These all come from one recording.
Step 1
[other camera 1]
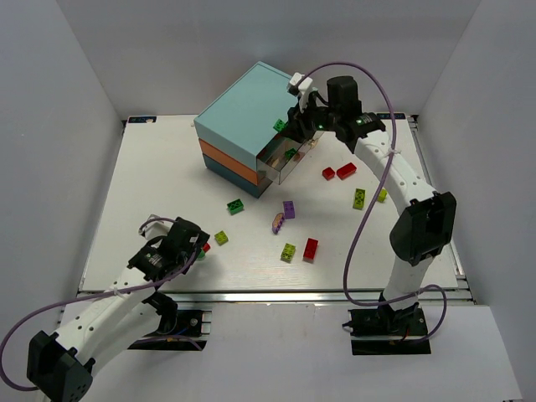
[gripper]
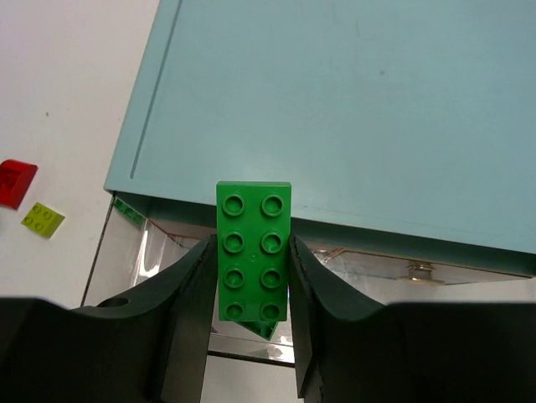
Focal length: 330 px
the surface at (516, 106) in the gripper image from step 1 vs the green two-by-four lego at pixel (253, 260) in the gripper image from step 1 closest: green two-by-four lego at pixel (253, 260) in the gripper image from step 1
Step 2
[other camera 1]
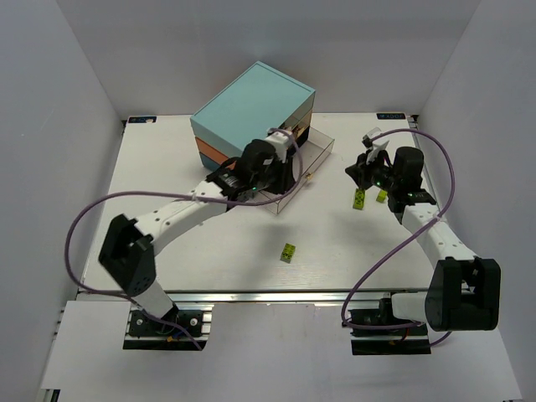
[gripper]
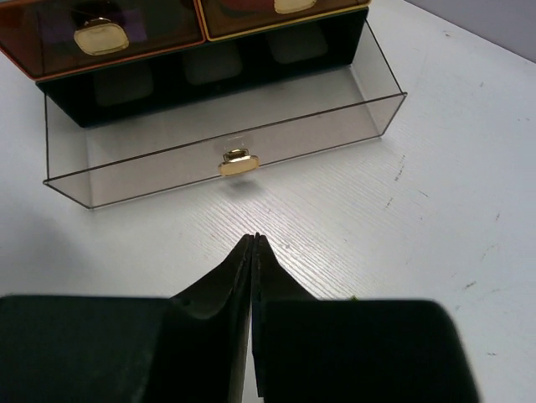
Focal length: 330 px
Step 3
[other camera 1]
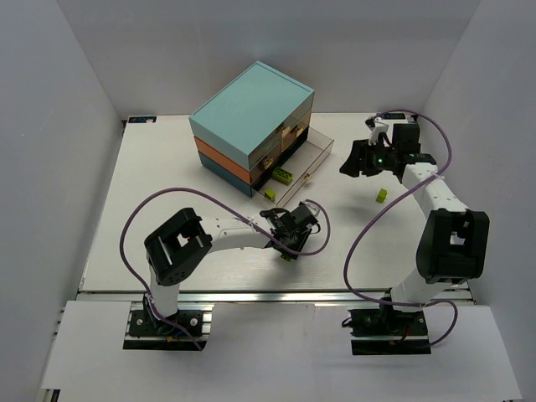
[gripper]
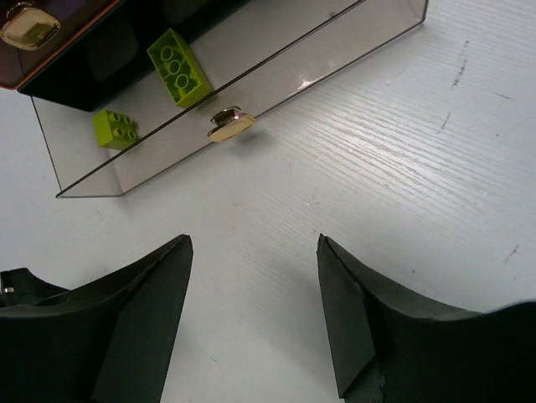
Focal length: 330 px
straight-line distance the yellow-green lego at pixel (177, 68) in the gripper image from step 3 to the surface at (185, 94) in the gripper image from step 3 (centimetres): 3
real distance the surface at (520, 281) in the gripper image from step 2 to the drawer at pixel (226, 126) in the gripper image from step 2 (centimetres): 34
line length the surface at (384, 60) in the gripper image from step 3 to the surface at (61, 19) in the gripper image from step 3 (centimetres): 24
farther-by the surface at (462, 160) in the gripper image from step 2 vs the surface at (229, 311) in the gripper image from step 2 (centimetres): 29
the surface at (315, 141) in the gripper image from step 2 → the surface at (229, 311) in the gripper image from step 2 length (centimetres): 29
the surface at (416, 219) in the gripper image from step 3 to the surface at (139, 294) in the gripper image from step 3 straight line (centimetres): 22
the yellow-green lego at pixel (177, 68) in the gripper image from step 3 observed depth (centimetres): 30
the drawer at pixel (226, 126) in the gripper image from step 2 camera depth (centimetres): 37
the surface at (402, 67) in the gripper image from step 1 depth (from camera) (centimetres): 23
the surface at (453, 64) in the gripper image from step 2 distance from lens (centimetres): 40
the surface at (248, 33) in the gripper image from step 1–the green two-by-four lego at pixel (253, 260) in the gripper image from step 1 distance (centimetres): 17
